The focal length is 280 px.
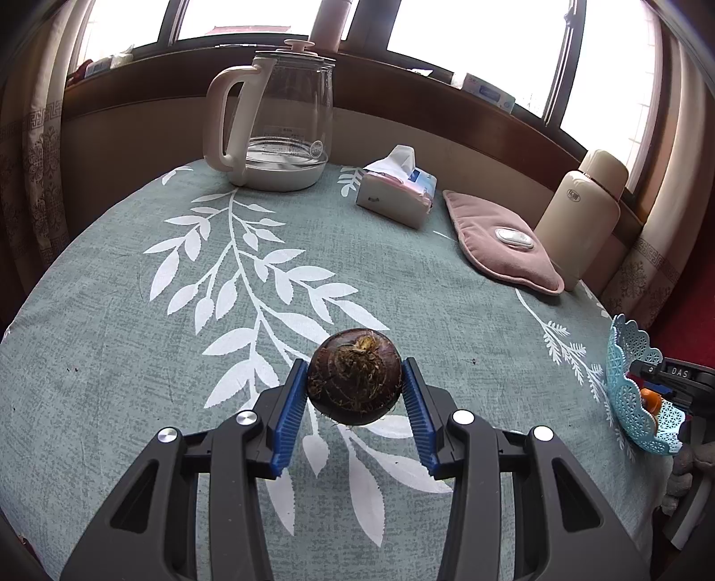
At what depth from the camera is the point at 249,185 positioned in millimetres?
320

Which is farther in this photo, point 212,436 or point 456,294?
point 456,294

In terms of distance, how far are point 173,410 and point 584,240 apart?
523mm

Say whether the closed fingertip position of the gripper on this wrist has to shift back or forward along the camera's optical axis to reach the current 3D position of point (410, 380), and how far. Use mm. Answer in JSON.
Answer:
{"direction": "back", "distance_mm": 28}

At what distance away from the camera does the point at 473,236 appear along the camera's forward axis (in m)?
0.322

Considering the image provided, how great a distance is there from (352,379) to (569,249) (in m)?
0.427

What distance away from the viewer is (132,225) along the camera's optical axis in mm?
194

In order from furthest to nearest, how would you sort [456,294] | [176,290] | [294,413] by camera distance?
[456,294]
[176,290]
[294,413]

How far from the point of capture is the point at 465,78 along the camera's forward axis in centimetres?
38.7

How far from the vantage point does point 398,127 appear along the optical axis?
0.463 meters

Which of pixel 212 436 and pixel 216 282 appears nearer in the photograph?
pixel 212 436

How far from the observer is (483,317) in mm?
242

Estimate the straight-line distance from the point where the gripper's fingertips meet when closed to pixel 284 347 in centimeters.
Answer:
5.6

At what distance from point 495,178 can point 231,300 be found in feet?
1.945

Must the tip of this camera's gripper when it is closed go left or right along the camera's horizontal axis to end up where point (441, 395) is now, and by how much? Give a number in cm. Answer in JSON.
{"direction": "right", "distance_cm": 3.1}

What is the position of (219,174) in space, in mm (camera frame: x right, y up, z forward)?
(-194, 173, 332)

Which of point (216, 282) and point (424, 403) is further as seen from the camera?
point (216, 282)

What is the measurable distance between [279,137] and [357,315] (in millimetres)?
283

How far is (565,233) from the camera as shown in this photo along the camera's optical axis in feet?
1.092

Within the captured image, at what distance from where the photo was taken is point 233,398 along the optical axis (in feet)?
0.430

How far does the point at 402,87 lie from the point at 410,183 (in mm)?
269

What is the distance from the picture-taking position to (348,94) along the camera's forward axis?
16.61 inches

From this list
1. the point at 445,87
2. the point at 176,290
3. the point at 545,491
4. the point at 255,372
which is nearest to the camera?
the point at 545,491

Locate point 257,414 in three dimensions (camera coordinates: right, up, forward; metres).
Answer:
(-0.030, -0.037, 0.077)

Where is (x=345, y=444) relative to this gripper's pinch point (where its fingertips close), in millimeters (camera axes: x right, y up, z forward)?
(-5, -44, 0)

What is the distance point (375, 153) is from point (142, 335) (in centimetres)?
50.7

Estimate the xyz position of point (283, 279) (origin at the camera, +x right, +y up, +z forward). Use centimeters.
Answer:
(-5.5, 1.3, 21.0)
